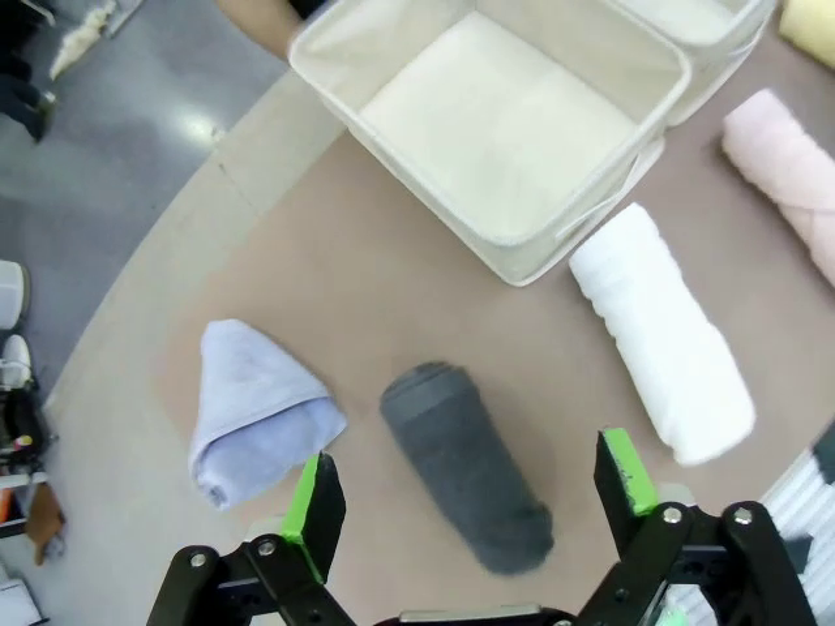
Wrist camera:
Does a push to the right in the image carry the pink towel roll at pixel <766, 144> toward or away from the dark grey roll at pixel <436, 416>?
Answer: away from
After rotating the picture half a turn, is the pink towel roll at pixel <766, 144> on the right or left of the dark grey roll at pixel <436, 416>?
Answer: left
